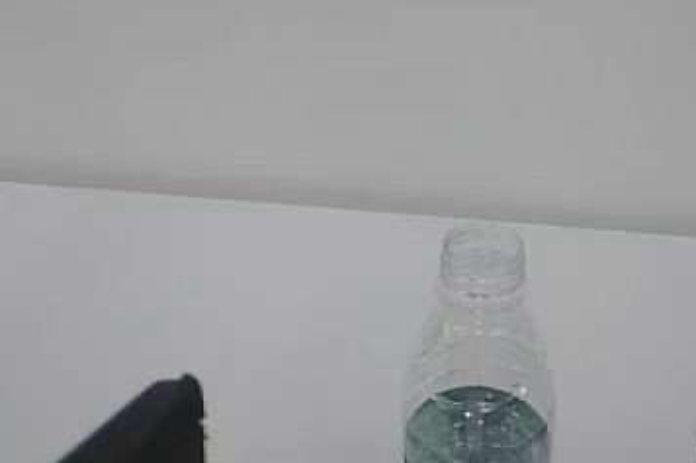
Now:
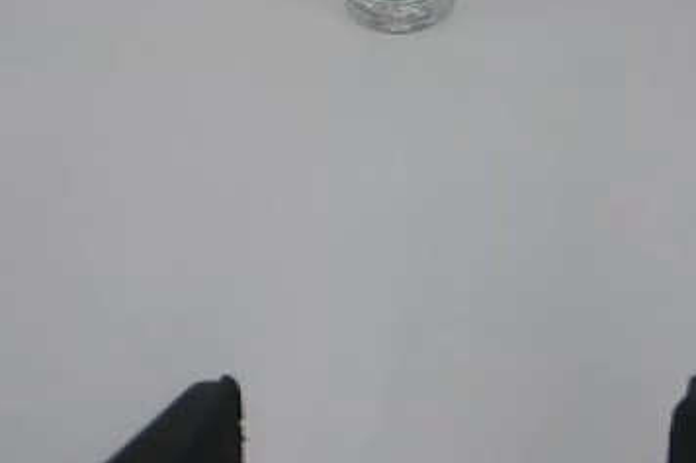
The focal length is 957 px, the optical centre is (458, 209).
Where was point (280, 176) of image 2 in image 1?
out of view
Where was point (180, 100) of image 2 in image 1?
out of view
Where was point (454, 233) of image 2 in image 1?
out of view
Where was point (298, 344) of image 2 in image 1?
out of view
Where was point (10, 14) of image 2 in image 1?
out of view
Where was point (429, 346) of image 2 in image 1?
out of view
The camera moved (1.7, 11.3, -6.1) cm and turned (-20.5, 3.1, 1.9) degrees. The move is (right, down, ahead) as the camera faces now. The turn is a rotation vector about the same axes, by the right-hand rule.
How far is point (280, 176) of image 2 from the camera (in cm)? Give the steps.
Match in image 1: out of view, so can't triangulate
Estimated depth ≈ 43.3 cm
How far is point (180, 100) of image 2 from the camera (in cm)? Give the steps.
Match in image 1: out of view, so can't triangulate
Estimated depth ≈ 45.9 cm
